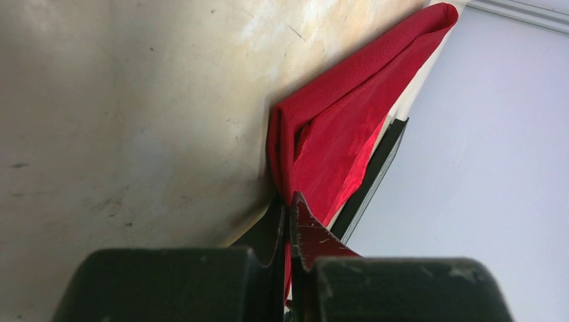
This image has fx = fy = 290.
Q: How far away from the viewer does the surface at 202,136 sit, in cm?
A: 7.5 centimeters
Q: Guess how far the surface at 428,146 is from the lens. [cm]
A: 74.7 centimeters
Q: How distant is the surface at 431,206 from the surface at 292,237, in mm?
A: 765 millimeters
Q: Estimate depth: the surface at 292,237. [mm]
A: 89 millimeters
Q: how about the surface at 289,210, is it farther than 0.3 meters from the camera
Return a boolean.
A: false
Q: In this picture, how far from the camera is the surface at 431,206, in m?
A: 0.751 meters
